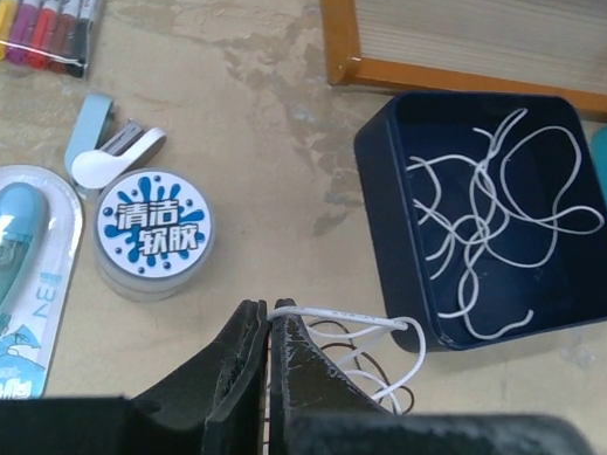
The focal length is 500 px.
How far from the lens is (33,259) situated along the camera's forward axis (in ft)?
0.97

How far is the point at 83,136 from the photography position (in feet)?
1.01

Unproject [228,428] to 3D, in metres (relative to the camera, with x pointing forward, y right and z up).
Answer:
(0.059, -0.009, -0.024)

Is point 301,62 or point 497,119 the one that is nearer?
point 301,62

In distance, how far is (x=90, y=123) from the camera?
0.31 meters

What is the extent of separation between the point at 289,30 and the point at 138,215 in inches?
8.99

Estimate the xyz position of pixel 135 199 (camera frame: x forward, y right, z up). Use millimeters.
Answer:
(265, -89, 15)

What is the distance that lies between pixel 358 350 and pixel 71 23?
0.30 m

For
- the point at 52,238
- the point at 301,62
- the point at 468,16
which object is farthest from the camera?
the point at 468,16

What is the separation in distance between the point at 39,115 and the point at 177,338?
17.2cm

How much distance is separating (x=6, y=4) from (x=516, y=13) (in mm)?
459

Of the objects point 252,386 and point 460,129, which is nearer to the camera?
point 252,386

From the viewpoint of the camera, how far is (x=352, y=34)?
384 millimetres

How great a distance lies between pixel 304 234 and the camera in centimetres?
36.9

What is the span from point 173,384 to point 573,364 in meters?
0.43

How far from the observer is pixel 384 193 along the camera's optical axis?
0.37 meters

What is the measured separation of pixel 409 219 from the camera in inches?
13.40

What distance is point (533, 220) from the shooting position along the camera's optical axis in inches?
17.37

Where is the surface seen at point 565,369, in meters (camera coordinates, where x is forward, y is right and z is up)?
(0.418, 0.218, -0.118)

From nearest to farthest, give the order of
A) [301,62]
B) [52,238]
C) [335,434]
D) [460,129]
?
[335,434]
[52,238]
[301,62]
[460,129]

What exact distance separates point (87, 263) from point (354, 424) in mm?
314

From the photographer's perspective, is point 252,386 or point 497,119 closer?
point 252,386

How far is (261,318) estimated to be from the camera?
0.12 meters
